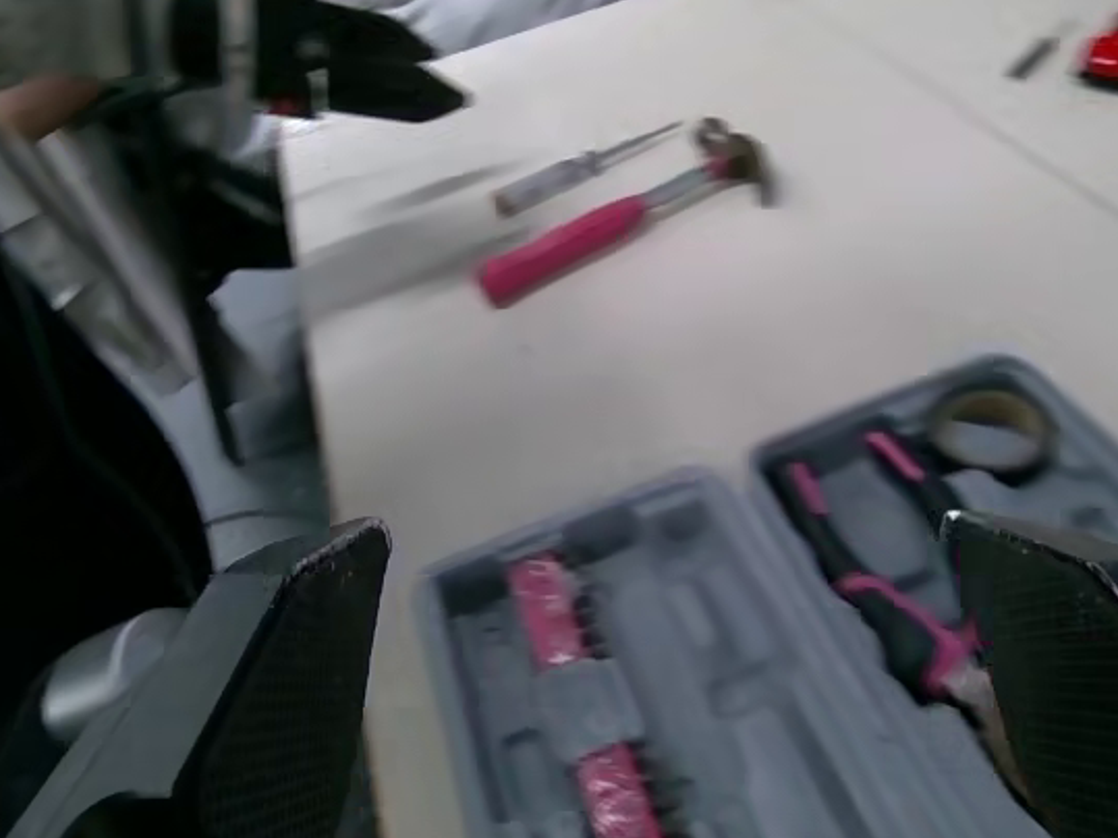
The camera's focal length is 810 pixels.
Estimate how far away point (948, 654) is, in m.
0.24
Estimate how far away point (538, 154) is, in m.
0.52
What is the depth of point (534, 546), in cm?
30.0
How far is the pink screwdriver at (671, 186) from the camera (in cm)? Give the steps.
Physical size ≈ 14.0 cm
Endpoints: (528, 242), (762, 151)
Size in the image = √((762 − 528)² + (242 − 151)²) = 251 px
Distance from the camera = focal length × physical size ÷ size in the image = 810 × 14.0 ÷ 251 = 45.2 cm
